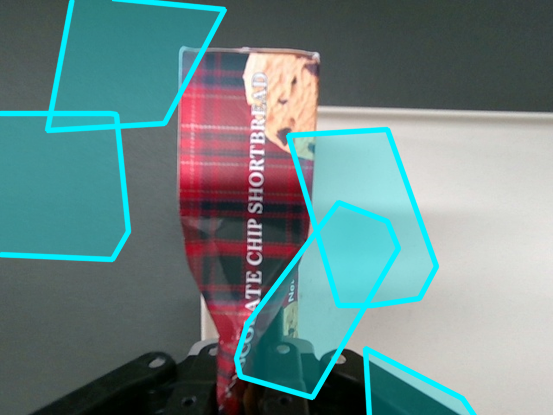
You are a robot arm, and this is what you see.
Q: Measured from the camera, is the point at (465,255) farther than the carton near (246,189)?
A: Yes
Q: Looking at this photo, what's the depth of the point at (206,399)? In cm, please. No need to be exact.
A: The camera is 9cm from the point at (206,399).
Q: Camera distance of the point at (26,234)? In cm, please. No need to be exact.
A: Approximately 26cm.
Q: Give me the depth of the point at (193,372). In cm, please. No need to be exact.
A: The depth is 10cm.
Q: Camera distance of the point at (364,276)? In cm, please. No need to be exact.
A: 26cm from the camera.
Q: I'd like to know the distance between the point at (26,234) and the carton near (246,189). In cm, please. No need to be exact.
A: Estimated: 25cm.
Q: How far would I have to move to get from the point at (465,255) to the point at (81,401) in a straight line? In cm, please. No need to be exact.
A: Looks like 26cm.
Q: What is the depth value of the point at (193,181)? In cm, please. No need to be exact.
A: It's 10cm away.
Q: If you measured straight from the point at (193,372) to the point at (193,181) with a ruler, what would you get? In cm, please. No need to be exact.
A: They're about 6cm apart.
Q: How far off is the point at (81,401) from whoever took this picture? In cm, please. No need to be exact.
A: Maybe 9cm.
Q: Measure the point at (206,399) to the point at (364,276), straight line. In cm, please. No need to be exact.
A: roughly 19cm
